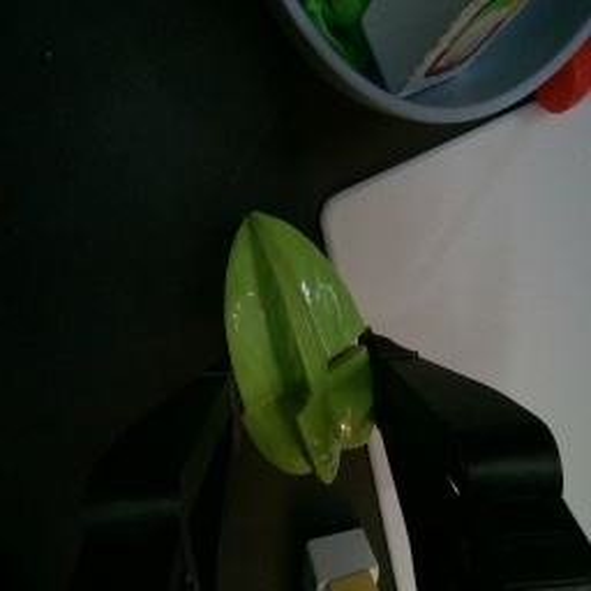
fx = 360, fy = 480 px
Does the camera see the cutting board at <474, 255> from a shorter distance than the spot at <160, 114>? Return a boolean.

false

